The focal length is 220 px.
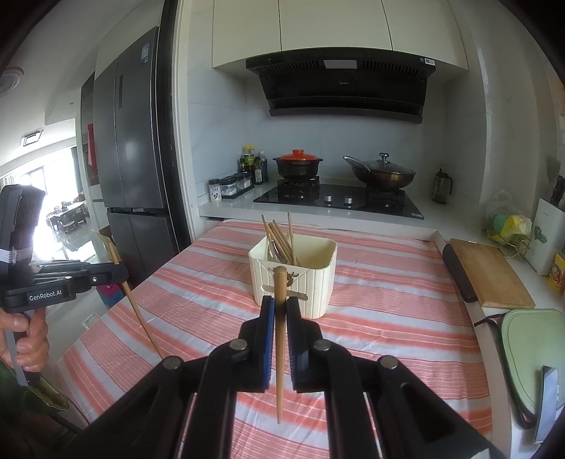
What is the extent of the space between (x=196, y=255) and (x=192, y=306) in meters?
0.24

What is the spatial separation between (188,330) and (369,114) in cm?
125.2

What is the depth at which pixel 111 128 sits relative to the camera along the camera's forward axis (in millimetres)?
910

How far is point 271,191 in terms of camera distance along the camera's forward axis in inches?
43.75

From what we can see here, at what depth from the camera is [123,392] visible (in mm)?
239

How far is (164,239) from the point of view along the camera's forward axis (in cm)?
109.5

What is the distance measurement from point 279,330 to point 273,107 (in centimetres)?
129.8

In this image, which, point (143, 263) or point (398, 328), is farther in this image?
point (143, 263)

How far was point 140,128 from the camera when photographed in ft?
2.73

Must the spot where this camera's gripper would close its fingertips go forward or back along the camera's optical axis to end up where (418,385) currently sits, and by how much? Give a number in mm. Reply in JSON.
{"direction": "back", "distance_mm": 83}

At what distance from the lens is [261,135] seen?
1291 millimetres

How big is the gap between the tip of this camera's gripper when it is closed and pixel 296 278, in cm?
26.4

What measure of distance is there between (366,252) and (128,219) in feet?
4.56

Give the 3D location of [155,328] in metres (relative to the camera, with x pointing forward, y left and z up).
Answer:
(0.397, 0.272, -0.185)

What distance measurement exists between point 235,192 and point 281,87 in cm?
64.5

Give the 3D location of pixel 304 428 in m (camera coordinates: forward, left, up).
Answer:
(0.224, -0.037, -0.261)

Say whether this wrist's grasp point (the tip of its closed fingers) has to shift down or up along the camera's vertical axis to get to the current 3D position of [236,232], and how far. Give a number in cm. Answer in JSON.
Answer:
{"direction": "up", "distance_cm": 7.9}

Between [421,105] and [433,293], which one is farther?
[421,105]

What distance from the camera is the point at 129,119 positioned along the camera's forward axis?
833 millimetres

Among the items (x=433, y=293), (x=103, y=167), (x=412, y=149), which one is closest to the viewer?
(x=433, y=293)

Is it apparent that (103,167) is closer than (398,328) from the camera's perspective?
No

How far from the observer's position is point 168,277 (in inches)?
22.23

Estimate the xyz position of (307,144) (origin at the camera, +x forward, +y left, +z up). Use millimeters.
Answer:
(1228, -177, 614)

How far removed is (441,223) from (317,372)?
0.92m

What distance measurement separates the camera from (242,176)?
1.14 m

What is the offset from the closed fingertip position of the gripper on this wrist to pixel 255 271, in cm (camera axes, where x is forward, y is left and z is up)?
(29.5, 4.7, -1.7)

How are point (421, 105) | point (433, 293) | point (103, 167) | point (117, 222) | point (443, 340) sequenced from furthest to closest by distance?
point (117, 222) > point (103, 167) > point (421, 105) > point (433, 293) > point (443, 340)
